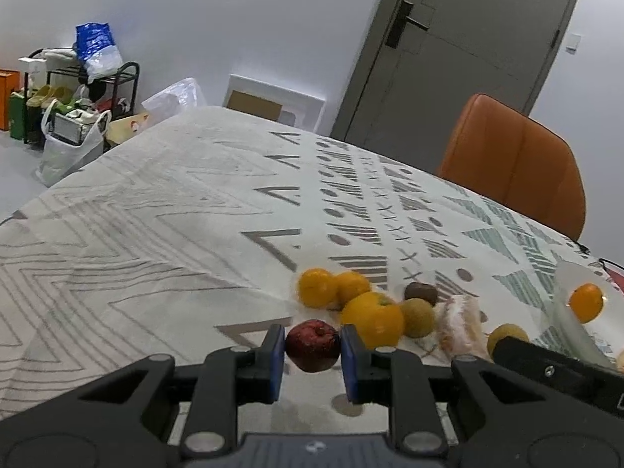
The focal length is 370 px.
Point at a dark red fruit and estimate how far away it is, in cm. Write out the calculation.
Pixel: (313, 340)
Edges: (312, 319), (312, 372)
Apparent size = 372 - 319 = 53 px
Physical size ≈ 2.0 cm
Distance = focal length * physical size / apparent size = 370 * 2.0 / 53 = 14.0 cm
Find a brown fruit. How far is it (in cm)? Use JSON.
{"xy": [424, 291], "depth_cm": 25.5}
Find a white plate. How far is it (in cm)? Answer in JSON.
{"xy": [618, 329], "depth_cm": 32.9}
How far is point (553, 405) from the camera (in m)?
0.062
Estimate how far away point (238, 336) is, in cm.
19.4
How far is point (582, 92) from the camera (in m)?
1.176
